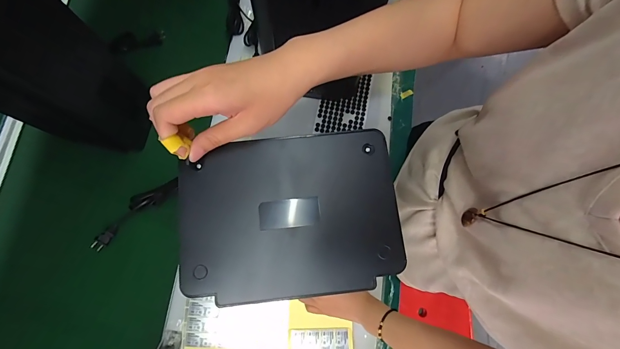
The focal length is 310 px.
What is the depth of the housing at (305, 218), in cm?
27.1
